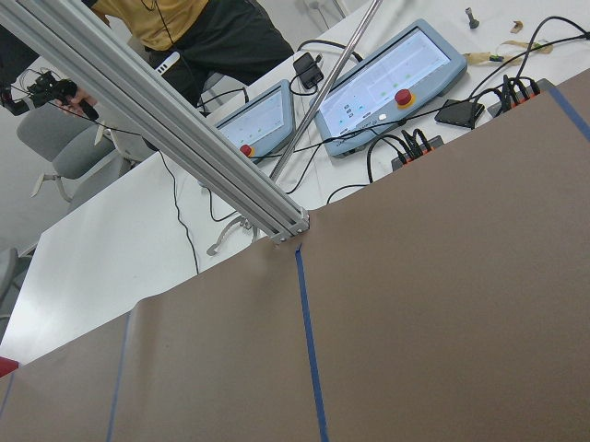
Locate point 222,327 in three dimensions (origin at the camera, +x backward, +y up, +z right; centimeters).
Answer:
(-66.7, -16.9, -11.5)

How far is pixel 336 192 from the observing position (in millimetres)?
821

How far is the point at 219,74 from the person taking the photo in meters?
1.576

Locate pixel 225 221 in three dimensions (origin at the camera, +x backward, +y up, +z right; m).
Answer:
(-0.987, -0.004, -0.164)

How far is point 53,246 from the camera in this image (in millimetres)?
1507

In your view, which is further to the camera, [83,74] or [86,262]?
[86,262]

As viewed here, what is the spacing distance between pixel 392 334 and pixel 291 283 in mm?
181

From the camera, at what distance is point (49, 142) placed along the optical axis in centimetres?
247.1

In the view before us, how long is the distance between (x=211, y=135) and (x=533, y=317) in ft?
1.324

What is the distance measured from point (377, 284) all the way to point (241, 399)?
24.1 centimetres

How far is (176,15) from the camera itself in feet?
4.649

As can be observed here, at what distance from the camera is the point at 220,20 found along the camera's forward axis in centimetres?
144.5

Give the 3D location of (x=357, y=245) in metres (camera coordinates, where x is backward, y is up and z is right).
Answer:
(-0.594, -0.036, 0.085)

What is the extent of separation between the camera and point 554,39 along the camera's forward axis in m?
0.706

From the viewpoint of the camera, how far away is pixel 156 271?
3.438ft

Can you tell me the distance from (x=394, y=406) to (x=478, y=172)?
30.2 centimetres

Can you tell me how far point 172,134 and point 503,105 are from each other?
0.465 m

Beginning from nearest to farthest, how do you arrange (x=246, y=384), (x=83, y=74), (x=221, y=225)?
(x=83, y=74) → (x=246, y=384) → (x=221, y=225)

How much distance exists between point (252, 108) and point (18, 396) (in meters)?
0.858

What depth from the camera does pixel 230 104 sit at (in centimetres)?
125.0

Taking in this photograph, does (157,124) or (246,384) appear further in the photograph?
(246,384)

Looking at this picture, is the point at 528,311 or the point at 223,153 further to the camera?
the point at 223,153

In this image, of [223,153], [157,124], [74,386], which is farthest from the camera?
[74,386]
